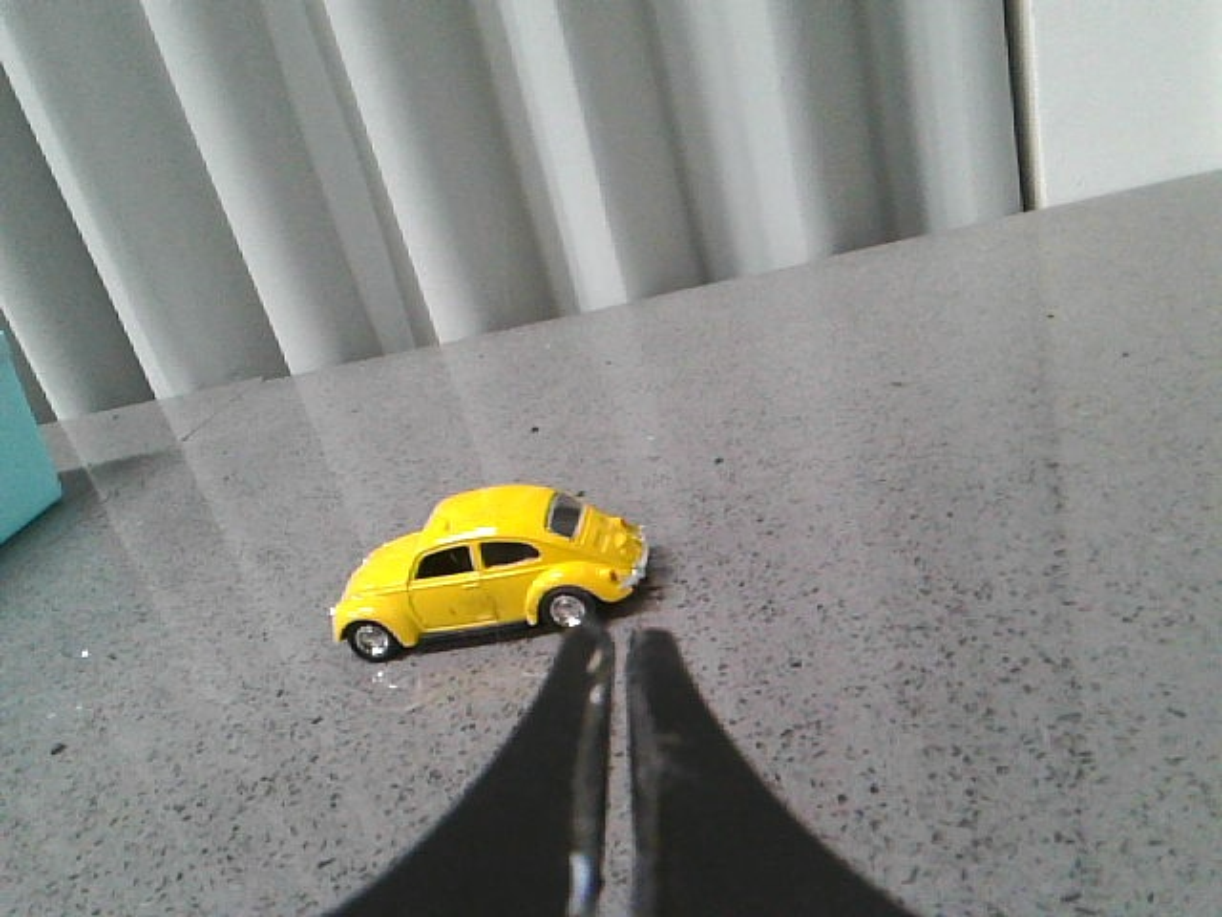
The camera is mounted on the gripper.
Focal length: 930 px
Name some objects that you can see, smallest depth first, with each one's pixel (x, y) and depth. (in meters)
yellow toy car: [531, 554]; 0.294 m
teal object: [29, 482]; 0.537 m

